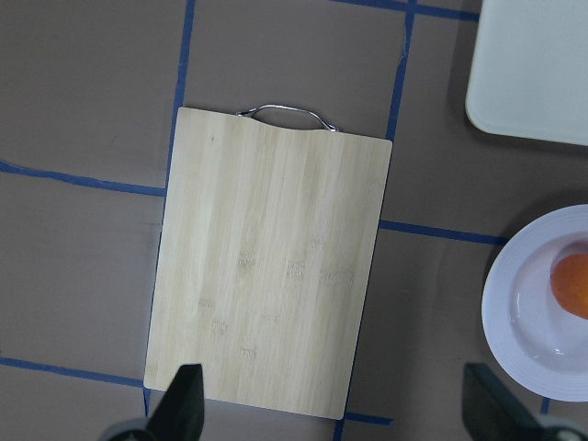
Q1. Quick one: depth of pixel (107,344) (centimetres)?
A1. 51.9 cm

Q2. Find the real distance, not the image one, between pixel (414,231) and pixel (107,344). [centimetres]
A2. 39.4 cm

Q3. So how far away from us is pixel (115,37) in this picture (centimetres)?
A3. 48.0 cm

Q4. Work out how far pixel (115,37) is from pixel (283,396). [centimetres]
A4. 45.9 cm

